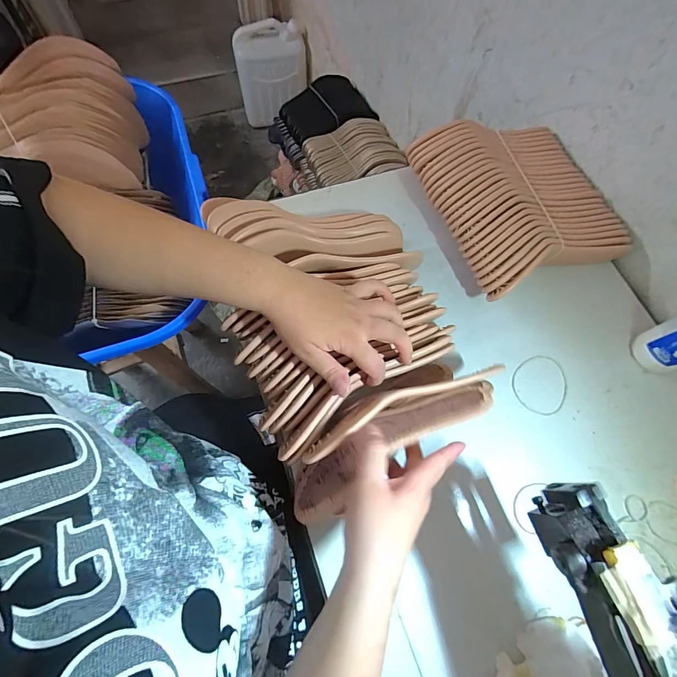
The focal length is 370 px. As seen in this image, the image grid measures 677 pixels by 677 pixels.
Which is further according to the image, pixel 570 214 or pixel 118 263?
pixel 570 214

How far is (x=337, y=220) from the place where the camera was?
0.503 meters

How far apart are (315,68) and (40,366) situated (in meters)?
1.494

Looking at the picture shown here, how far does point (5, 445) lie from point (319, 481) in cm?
25.8

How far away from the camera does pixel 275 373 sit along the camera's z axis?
1.288 feet

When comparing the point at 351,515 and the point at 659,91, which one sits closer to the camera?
the point at 351,515

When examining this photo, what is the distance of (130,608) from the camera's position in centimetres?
18.0

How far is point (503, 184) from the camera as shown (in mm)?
481

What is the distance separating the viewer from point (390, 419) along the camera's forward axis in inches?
15.46

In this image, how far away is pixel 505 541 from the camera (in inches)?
15.87

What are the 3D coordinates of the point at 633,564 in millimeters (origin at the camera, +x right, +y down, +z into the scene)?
(186, 142, 236)

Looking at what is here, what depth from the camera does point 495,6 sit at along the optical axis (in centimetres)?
57.7

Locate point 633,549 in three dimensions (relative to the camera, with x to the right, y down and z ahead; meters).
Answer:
(0.188, 0.135, 0.239)

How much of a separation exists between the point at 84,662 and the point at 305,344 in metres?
0.248

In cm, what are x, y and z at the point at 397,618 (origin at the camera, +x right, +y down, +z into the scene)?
(5.9, 27.9, 37.4)

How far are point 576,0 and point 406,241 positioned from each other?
348 millimetres

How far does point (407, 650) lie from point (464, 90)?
86.7 cm

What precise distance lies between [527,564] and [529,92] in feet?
2.110

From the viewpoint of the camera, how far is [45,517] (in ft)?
0.582

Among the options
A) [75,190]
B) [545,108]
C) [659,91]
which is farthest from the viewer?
[545,108]

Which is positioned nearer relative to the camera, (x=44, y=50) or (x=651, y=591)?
(x=651, y=591)

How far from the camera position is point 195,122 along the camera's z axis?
5.260ft

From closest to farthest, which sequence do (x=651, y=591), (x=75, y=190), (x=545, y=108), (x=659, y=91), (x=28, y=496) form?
(x=28, y=496) → (x=651, y=591) → (x=75, y=190) → (x=659, y=91) → (x=545, y=108)
